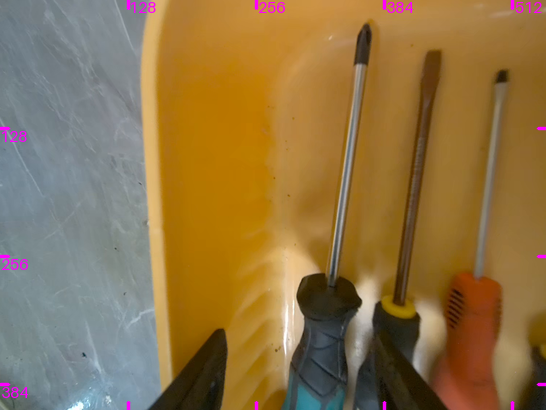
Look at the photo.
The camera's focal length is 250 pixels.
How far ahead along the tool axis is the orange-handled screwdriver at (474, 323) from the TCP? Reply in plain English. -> Estimated 0.6 centimetres.
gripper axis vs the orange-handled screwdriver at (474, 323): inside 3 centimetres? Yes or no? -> no
